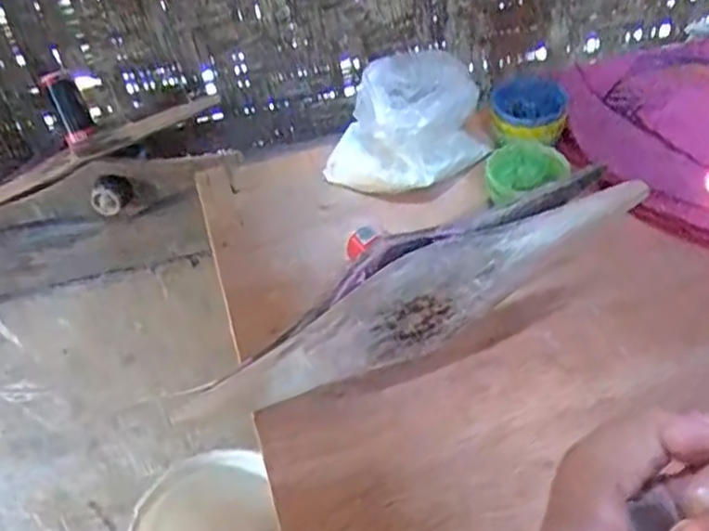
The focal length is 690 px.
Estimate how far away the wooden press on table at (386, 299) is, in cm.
43.7
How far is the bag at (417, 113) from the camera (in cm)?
57.1
